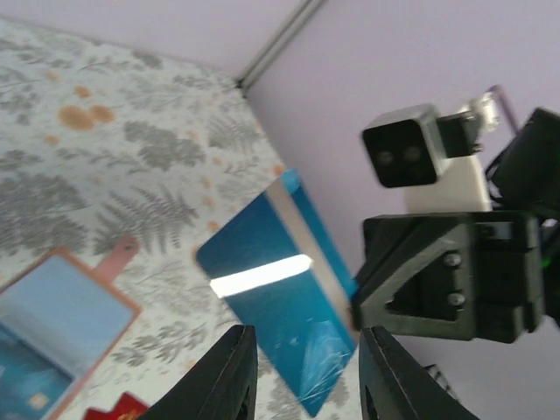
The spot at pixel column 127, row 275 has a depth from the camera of 41.8 cm.
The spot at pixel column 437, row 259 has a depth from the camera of 19.8 cm.
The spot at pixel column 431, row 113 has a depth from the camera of 20.3 cm.
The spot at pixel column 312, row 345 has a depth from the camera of 15.0 cm.
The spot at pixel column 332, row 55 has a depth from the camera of 74.8 cm.
